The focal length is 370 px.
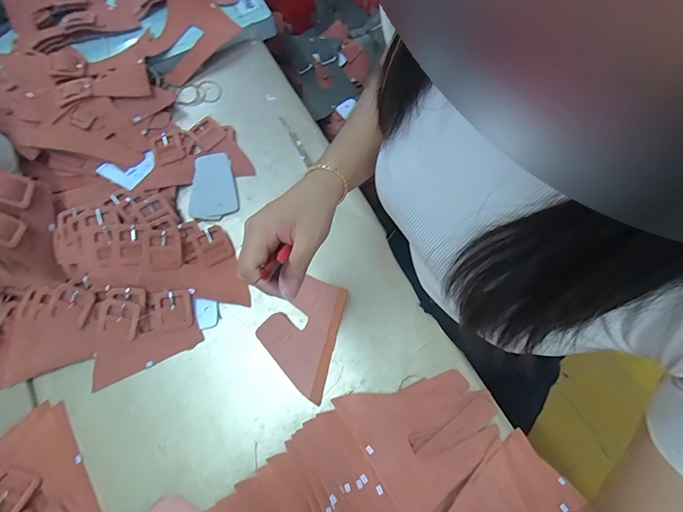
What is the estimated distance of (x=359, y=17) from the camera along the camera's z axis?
3.503 feet

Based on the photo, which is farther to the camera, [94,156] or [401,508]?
[94,156]

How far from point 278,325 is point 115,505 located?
0.286 m

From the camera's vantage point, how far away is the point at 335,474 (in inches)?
16.48

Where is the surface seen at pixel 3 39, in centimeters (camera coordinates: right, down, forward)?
(-60.0, -38.5, 66.1)

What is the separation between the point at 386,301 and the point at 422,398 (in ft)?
0.429

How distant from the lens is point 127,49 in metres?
0.628

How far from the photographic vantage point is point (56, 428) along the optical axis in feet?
1.558

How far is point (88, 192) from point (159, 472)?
412mm

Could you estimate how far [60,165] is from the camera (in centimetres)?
57.5

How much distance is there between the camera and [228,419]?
475mm

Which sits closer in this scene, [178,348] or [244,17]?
[178,348]

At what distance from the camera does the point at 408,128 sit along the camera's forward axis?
0.285 metres

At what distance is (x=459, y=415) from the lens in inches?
17.82

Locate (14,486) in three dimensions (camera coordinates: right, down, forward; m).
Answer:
(-0.377, 0.265, 0.429)

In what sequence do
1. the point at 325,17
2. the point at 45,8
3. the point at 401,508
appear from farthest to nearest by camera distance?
1. the point at 325,17
2. the point at 45,8
3. the point at 401,508

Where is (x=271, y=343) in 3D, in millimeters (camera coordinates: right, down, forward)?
(-94, 117, 495)

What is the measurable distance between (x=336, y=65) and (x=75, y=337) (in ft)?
2.495

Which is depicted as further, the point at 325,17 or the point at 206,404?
the point at 325,17

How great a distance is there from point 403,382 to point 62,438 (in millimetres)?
441

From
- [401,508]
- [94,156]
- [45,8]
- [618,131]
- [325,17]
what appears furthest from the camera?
[325,17]

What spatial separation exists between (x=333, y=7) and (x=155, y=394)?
1042 mm

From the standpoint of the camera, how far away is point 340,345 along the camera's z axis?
499 millimetres
